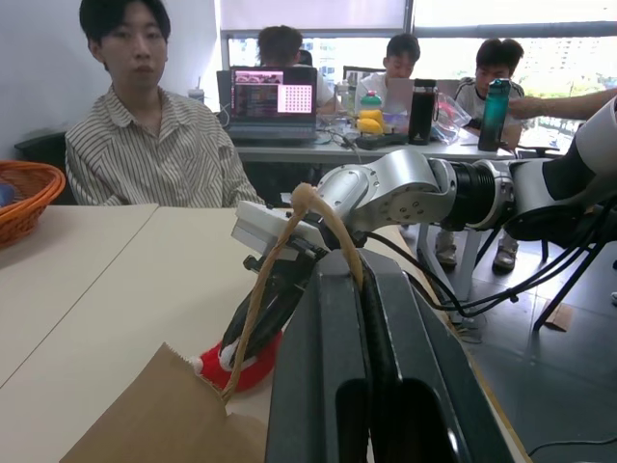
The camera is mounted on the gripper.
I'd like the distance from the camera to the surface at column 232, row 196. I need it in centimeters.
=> 108.2 cm, roughly.
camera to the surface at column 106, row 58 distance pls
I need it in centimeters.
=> Close to 85.0 cm.
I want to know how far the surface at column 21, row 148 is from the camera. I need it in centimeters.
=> It's 81.4 cm away.
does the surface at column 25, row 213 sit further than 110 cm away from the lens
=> No
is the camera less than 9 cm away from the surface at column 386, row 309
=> Yes
